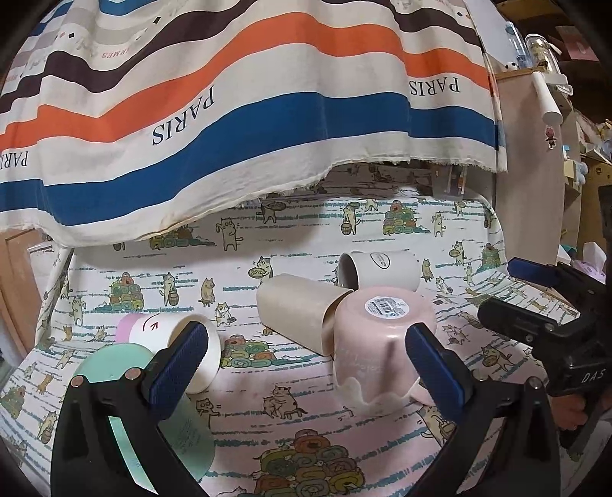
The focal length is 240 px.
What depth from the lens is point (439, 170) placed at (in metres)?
0.412

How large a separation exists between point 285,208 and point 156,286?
0.243 m

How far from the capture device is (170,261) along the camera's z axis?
0.327m

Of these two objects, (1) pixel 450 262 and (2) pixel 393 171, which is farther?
(2) pixel 393 171

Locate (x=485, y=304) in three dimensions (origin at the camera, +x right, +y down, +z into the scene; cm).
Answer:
(10.5, 2.8, 10.5)

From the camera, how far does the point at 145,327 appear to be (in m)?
0.172

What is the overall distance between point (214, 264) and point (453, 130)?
0.490 m

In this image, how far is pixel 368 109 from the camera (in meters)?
0.292

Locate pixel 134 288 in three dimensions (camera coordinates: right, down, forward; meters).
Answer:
(-0.278, 0.053, 0.309)

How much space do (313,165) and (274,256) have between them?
0.162m

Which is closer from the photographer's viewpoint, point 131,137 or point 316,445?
point 316,445

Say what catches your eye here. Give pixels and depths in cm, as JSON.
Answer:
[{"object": "beige cylindrical cup", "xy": [298, 317], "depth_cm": 23.7}, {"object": "wide striped cloth", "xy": [245, 114], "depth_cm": 21.8}]

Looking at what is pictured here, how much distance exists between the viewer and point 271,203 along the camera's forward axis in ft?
1.167

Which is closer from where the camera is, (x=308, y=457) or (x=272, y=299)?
(x=308, y=457)

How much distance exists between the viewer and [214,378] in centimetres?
20.5

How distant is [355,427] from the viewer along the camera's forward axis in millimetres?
150

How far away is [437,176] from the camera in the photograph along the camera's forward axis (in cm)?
42.5

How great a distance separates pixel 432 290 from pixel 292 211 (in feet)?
0.930
